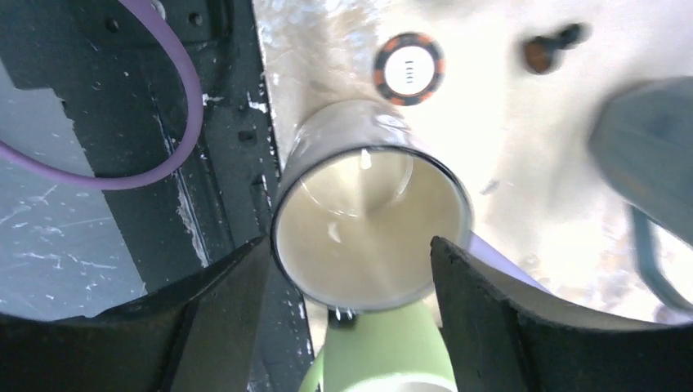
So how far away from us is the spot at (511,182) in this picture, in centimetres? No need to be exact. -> 25 cm from the camera.
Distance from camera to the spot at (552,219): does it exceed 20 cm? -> yes
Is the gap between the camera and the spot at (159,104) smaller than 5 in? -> no
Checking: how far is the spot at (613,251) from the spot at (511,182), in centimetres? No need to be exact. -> ~12 cm
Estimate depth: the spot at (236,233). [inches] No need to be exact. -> Estimated at 10 in.
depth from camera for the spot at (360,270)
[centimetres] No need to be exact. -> That's 20 cm.
